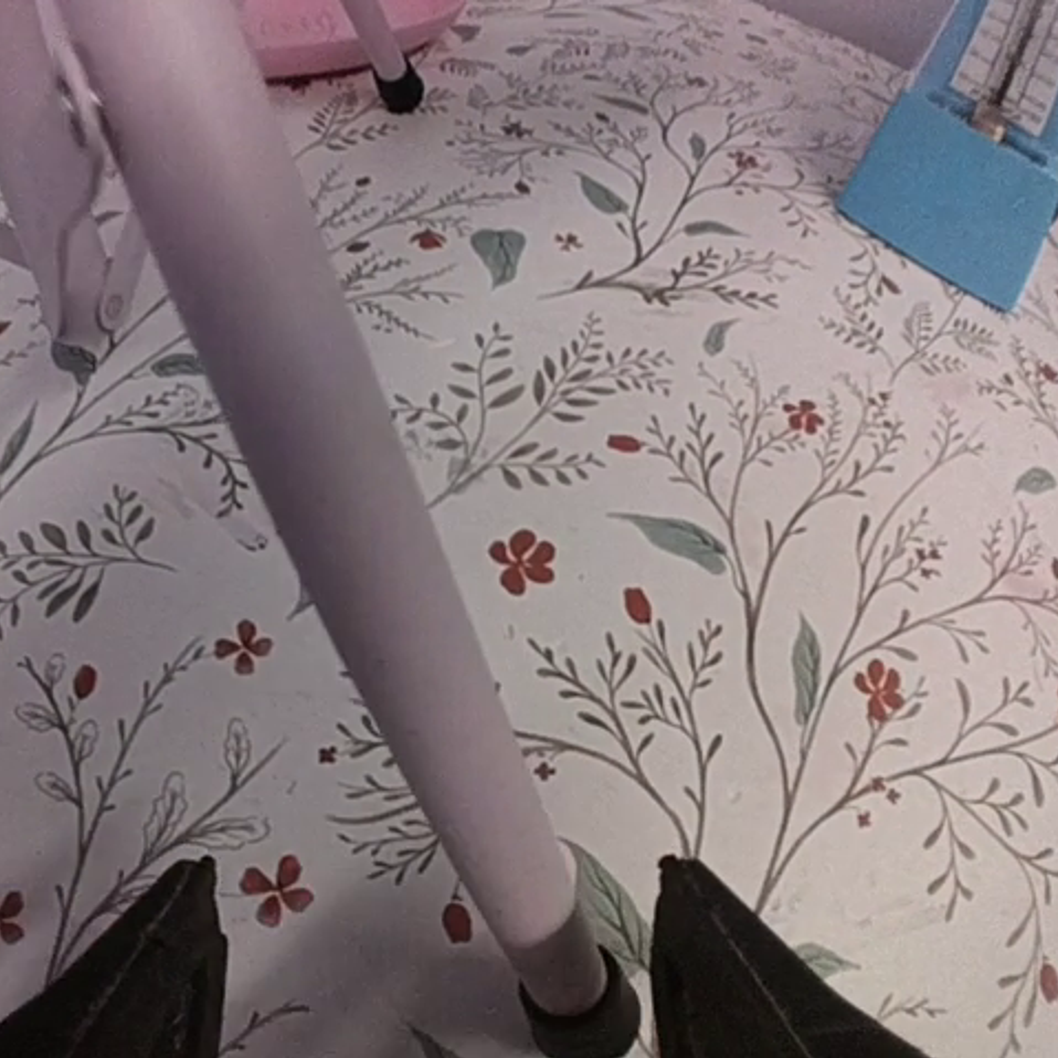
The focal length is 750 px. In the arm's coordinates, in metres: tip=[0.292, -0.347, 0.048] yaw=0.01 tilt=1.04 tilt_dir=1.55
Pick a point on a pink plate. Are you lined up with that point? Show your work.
Pink plate: at (292, 54)
Spot straight below the gripper: (429, 922)
Error right in the image ≈ -0.065 m
Error up in the image ≈ 0.340 m
Image right, in the arm's axes = (cos(yaw), sin(yaw)) = (cos(0.01), sin(0.01)) = (1.000, 0.010)
Image up, in the arm's axes = (-sin(yaw), cos(yaw)) = (-0.010, 1.000)
Move = error right * image right + error up * image up = -0.065 * (1.000, 0.010) + 0.340 * (-0.010, 1.000) = (-0.068, 0.339) m
New position = tip + move = (0.292, -0.347) + (-0.068, 0.339) = (0.224, -0.008) m
Length of the move = sqrt((-0.068)^2 + 0.339^2) = 0.346 m
Lined up (within 0.02 m)? 0.346 >= 0.02, so no
